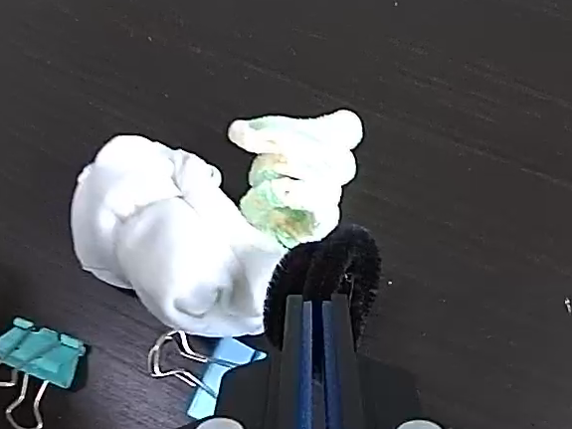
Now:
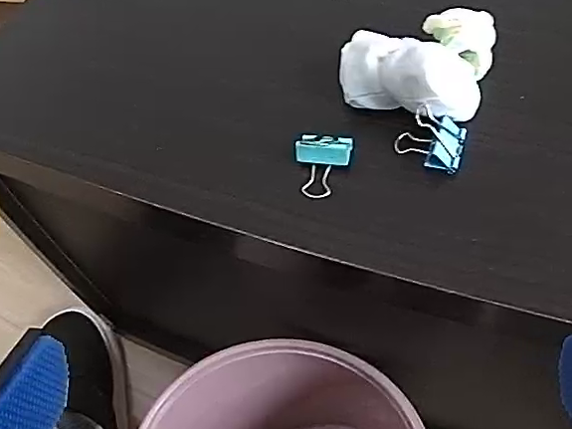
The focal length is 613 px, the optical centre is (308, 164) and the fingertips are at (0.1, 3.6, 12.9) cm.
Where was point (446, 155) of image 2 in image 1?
[204, 405]
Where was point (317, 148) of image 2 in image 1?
[32, 347]
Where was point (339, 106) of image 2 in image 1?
[79, 269]
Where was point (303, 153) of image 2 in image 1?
[12, 352]
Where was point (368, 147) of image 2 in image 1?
[115, 351]
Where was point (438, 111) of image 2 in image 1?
[199, 329]
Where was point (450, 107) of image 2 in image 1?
[223, 319]
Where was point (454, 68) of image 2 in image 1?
[235, 254]
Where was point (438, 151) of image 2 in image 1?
[198, 395]
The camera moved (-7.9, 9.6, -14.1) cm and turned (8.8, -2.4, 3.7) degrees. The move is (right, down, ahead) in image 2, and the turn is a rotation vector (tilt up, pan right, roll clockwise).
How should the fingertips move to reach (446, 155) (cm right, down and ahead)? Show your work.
Match in image 1: (204, 405)
Lens distortion: large, but it mostly cancels out here
With the camera's turn undone = (204, 405) rotated by (-8.8, 2.4, -3.7) degrees = (243, 526)
Shift in y = 526 − 155 = 371 px
Pixels from centre = 526 − 164 = 362 px
Depth = (focal length × move down − pixels from centre × move ahead) / shift = (613 × 9.6 − 362 × (-14.1)) / 371 = (5884.8 − (-5104.2)) / 371 = 10989 / 371 = 29.6 cm
Right of the camera = (x − centre x) × depth / focal length = (446 − 308) × 29.6 / 613 = 6.7 cm
Down from the camera = (y − centre y) × depth / focal length = (155 − 164) × 29.6 / 613 = -0.4 cm
From the fingertips = (right, down, depth) − fingertips = (6.7, -0.4, 29.6) − (0.1, 3.6, 12.9) = (6.6, -4.0, 16.7) cm
Between the fingers? no
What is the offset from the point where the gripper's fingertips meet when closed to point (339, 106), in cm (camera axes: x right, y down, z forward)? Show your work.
Match in image 1: (79, 269)
Lens distortion: large, but it mostly cancels out here
With the camera's turn undone = (79, 269) rotated by (-8.8, 2.4, -3.7) degrees = (110, 381)
Shift in y = 381 − 106 = 275 px
Pixels from centre = 381 − 164 = 217 px
Depth = (focal length × move down − pixels from centre × move ahead) / shift = (613 × 9.6 − 217 × (-14.1)) / 275 = (5884.8 − (-3059.7)) / 275 = 8944.5 / 275 = 32.5 cm
Right of the camera = (x − centre x) × depth / focal length = (339 − 308) × 32.5 / 613 = 1.6 cm
Down from the camera = (y − centre y) × depth / focal length = (106 − 164) × 32.5 / 613 = -3.1 cm
From the fingertips = (right, down, depth) − fingertips = (1.6, -3.1, 32.5) − (0.1, 3.6, 12.9) = (1.5, -6.7, 19.6) cm
Between the fingers? no
